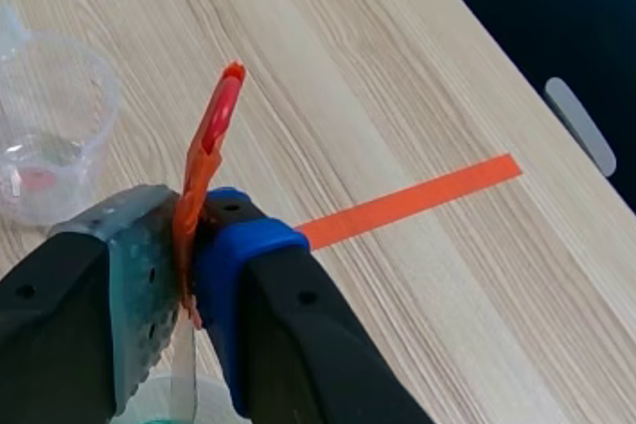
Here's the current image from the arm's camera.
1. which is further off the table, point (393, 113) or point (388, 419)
point (388, 419)
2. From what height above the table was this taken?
15.6 in
